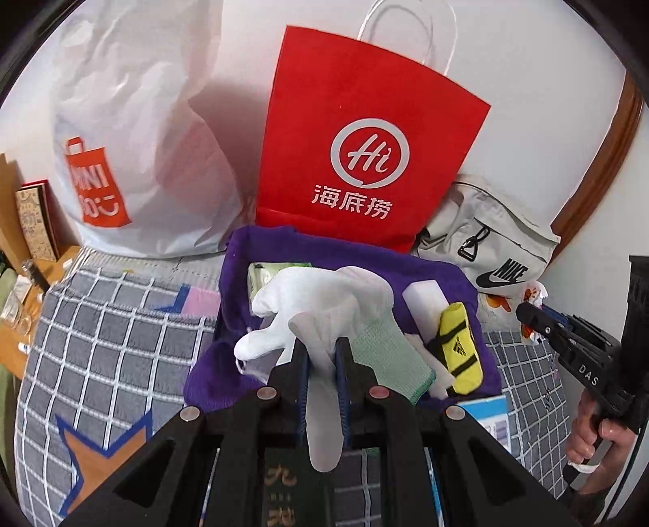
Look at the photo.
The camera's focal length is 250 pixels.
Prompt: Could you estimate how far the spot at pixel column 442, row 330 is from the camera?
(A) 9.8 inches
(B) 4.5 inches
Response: A

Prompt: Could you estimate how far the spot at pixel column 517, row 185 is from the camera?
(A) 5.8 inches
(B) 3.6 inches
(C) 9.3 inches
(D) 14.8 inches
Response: D

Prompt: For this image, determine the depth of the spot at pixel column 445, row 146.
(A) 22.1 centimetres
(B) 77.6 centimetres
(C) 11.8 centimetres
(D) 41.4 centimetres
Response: A

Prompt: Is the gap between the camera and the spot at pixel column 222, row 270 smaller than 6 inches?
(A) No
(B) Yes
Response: A

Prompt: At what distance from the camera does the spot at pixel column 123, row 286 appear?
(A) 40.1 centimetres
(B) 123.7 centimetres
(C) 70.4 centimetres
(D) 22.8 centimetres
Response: D

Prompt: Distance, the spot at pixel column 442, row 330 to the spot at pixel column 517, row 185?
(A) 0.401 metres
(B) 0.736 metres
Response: A

